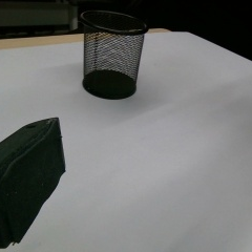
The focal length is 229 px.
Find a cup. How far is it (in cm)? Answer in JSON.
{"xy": [112, 56], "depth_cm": 29.3}
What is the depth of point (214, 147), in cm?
29.6
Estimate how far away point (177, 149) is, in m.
0.278
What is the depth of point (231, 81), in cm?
47.5
